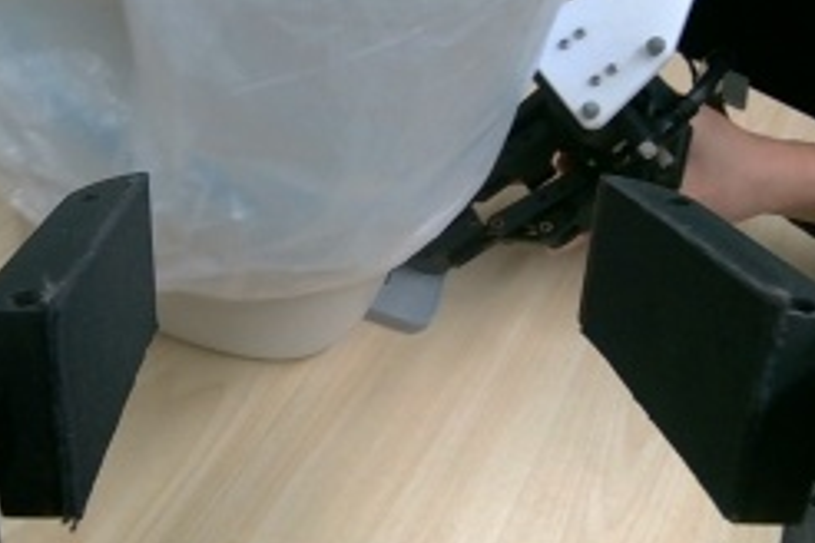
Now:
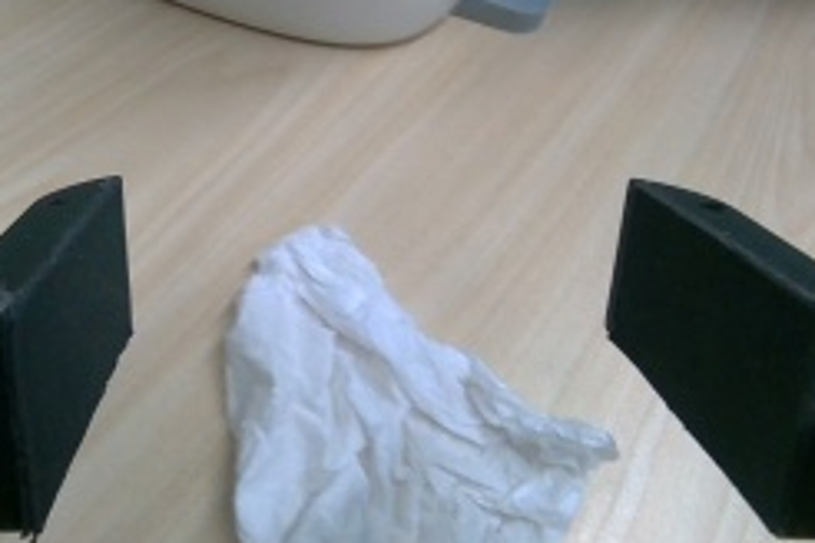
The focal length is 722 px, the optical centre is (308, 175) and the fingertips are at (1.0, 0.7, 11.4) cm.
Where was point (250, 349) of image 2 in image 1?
out of view
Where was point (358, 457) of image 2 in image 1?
out of view
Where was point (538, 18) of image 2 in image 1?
[426, 323]
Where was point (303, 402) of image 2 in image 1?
out of view
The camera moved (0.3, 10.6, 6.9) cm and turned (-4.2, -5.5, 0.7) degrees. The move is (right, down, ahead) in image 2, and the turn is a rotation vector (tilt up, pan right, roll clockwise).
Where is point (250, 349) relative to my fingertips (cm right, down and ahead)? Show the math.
In image 1: out of view, so can't triangulate
Estimated depth ≈ 17.8 cm
Right of the camera = (x - centre x) × depth / focal length = (250 - 308) × 17.8 / 722 = -1.4 cm
Down from the camera = (y - centre y) × depth / focal length = (349 - 175) × 17.8 / 722 = 4.3 cm
Offset = (right, down, depth) - fingertips = (-1.4, 4.3, 17.8) - (1.0, 0.7, 11.4) = (-2.4, 3.6, 6.4) cm
Between the fingers? no
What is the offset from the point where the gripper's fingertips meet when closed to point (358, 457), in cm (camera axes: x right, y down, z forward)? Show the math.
In image 1: out of view, so can't triangulate
Estimated depth ≈ 17.3 cm
Right of the camera = (x - centre x) × depth / focal length = (358 - 308) × 17.3 / 722 = 1.2 cm
Down from the camera = (y - centre y) × depth / focal length = (457 - 175) × 17.3 / 722 = 6.8 cm
Offset = (right, down, depth) - fingertips = (1.2, 6.8, 17.3) - (1.0, 0.7, 11.4) = (0.2, 6.1, 5.9) cm
Between the fingers? no
